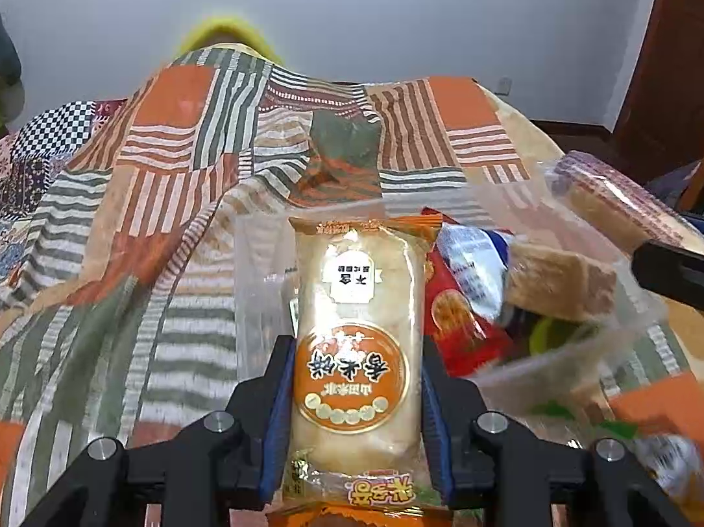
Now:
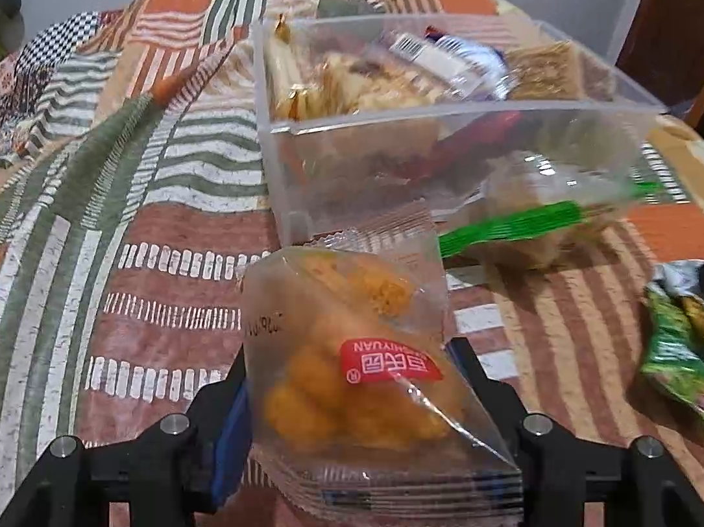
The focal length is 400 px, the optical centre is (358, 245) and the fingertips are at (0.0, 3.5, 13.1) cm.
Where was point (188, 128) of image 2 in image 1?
[176, 320]
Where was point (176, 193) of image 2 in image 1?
[169, 413]
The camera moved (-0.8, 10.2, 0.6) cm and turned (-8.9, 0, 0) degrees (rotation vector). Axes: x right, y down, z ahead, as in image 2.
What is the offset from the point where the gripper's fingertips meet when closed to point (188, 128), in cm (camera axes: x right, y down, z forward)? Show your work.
In image 1: (176, 320)
Lens distortion: too large to triangulate
Estimated depth ~ 27.4 cm
Right of the camera ~ -12.9 cm
Down from the camera ~ -8.9 cm
Offset = (right, down, depth) - fingertips = (-12.9, -8.9, 27.4) - (0.0, 3.5, 13.1) = (-12.9, -12.4, 14.3) cm
Would the fingertips close on that exact spot? no
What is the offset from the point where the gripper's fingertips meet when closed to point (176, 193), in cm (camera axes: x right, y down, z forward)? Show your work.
In image 1: (169, 413)
Lens distortion: too large to triangulate
Estimated depth ~ 22.5 cm
Right of the camera ~ -11.2 cm
Down from the camera ~ -3.2 cm
Offset = (right, down, depth) - fingertips = (-11.2, -3.2, 22.5) - (0.0, 3.5, 13.1) = (-11.2, -6.7, 9.4) cm
Would the fingertips close on that exact spot? no
